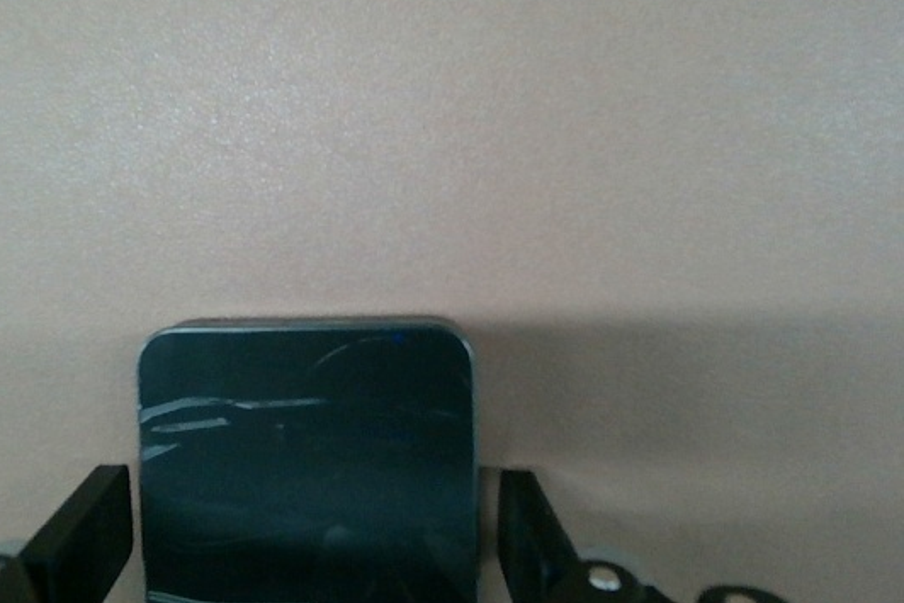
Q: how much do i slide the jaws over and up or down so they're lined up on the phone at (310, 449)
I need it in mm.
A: Before approaching the phone at (310, 449), the arm must first move 1 mm to the left and 21 mm up.
